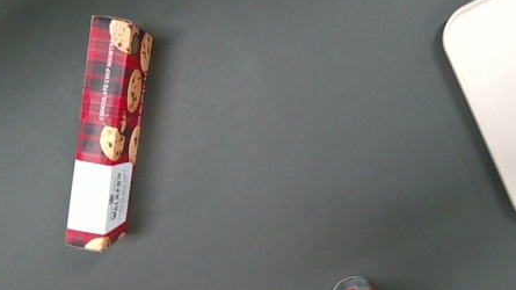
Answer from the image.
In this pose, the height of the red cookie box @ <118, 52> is 85 millimeters.
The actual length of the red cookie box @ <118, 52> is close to 231 millimeters.
